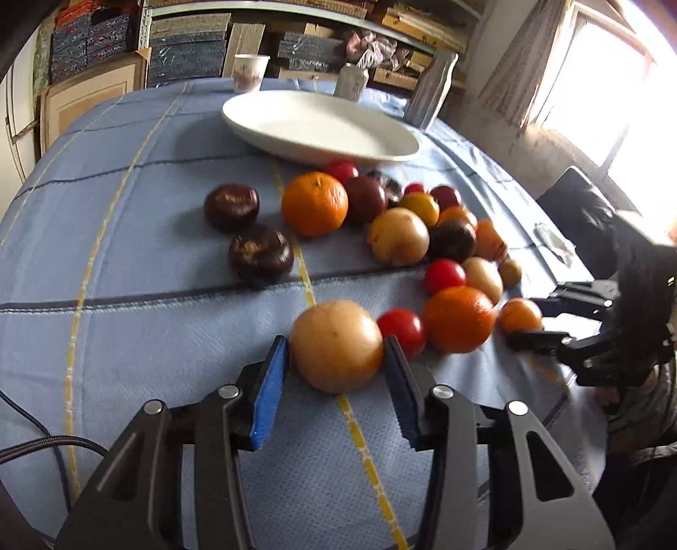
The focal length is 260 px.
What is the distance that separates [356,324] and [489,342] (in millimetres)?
117

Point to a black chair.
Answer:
(580, 211)

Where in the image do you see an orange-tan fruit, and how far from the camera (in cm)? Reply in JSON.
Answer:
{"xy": [519, 315], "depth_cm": 16.1}

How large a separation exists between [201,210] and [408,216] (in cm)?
15.7

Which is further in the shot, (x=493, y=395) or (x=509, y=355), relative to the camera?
(x=509, y=355)

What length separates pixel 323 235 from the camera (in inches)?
7.65

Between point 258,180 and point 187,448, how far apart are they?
0.213 m

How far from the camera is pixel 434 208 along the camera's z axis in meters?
0.202

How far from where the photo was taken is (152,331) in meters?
0.116

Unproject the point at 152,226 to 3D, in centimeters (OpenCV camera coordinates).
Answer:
(-13.6, -3.9, 15.7)

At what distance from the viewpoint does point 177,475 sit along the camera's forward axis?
51mm

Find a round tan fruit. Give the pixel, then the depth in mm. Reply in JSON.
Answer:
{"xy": [336, 351], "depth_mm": 108}

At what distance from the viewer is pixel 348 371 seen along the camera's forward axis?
0.108 metres

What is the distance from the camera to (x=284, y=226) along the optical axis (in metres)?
0.190

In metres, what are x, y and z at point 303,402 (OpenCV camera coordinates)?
(-0.015, 0.060, 0.116)

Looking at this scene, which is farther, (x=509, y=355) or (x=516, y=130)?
(x=516, y=130)

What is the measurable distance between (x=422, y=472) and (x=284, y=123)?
1.280 ft

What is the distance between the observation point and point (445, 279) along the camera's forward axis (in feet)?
0.545

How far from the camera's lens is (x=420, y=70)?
1.079 m

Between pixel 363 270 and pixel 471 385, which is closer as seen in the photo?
pixel 471 385

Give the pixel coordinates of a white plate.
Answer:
[253, 126]
